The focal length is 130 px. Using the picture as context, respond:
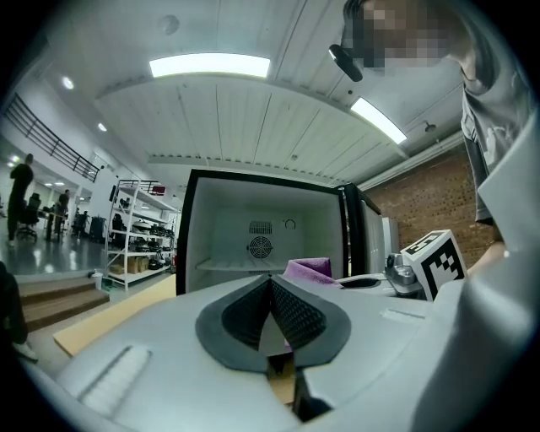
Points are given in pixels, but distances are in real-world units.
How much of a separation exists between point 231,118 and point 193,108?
60.3 centimetres

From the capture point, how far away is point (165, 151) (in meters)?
2.242

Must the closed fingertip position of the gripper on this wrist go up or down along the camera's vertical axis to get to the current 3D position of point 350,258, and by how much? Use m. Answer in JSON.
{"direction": "down", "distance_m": 0.066}

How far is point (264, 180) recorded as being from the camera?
298mm

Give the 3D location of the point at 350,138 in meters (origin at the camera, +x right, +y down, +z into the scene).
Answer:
(1.504, -1.379, 1.907)

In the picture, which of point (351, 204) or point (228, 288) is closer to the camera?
point (228, 288)

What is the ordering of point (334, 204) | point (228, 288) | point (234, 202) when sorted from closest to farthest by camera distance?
point (228, 288), point (334, 204), point (234, 202)

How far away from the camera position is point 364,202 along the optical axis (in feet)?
1.034

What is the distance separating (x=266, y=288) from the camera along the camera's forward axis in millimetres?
97

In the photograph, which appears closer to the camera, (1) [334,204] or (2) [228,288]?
(2) [228,288]

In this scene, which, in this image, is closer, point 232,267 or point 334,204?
point 232,267

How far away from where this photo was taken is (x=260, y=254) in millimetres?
452

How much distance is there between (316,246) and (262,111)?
6.578 feet

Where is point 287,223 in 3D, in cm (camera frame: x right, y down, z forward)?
(7.6, 3.8, 51.1)

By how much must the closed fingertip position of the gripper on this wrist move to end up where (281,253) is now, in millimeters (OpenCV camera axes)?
(41, 100, 366)

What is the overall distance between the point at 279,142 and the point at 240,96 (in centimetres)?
108.5

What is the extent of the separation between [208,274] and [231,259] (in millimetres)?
95

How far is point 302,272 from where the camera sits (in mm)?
171

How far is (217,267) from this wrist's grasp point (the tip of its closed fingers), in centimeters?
21.8

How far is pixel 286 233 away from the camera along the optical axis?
50.2 cm

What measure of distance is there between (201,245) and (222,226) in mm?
154

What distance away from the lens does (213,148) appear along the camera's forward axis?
7.741 feet

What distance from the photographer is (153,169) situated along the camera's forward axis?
8.481ft

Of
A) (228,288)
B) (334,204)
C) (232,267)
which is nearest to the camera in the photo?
(228,288)

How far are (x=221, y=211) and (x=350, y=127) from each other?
2.423 metres

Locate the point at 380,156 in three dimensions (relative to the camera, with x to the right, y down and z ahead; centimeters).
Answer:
(249.6, -128.4, 217.4)

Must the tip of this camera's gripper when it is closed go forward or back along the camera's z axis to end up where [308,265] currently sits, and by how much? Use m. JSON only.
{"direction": "forward", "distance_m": 0.067}
